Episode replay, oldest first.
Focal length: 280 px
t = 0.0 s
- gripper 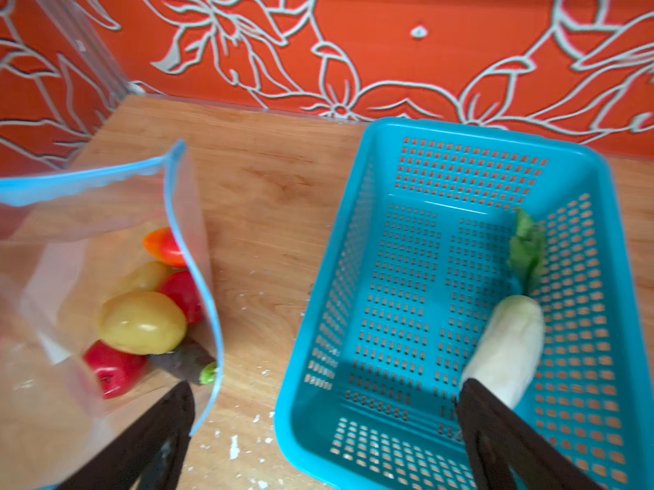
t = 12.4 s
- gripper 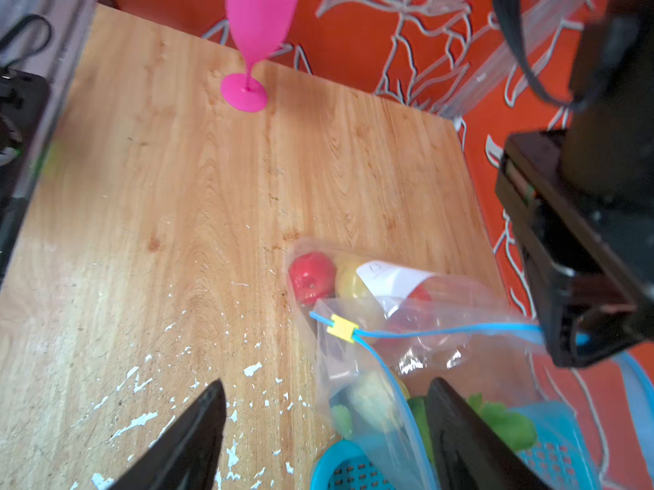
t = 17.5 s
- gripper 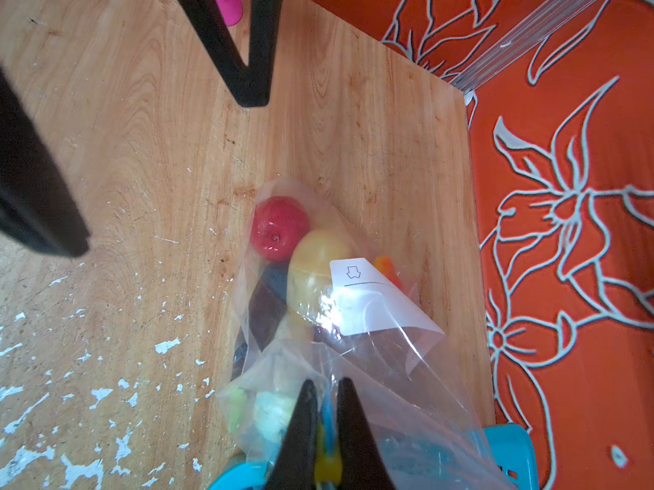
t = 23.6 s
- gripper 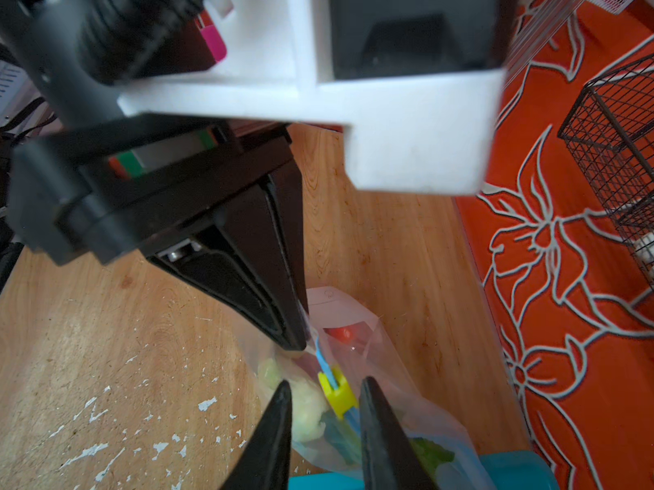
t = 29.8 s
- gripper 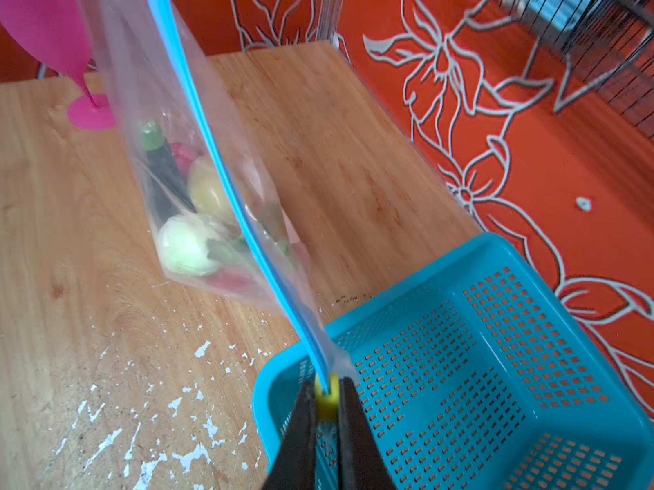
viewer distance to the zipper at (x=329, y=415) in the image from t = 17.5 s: 85 millimeters
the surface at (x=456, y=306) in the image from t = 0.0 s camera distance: 341 millimeters
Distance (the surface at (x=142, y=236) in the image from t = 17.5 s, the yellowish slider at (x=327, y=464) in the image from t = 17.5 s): 266 millimeters
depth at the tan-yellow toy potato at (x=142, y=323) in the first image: 263 millimeters
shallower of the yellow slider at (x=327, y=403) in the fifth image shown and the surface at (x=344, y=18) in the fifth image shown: The yellow slider at (x=327, y=403) in the fifth image shown
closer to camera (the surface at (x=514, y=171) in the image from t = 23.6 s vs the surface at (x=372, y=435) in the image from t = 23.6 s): The surface at (x=372, y=435) in the image from t = 23.6 s
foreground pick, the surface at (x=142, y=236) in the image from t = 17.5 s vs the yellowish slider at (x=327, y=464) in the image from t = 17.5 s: The yellowish slider at (x=327, y=464) in the image from t = 17.5 s
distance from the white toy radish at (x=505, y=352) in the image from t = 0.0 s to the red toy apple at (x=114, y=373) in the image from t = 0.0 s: 407 millimeters
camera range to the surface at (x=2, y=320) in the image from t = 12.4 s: 251 millimeters
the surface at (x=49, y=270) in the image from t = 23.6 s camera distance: 335 millimeters
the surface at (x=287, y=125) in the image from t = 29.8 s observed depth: 507 millimeters
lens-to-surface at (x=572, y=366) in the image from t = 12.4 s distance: 145 millimeters
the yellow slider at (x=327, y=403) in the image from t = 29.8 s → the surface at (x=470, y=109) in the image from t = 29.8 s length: 526 millimeters
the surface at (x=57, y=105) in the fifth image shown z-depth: 419 millimeters
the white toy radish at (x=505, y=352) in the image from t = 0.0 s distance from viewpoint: 273 millimeters
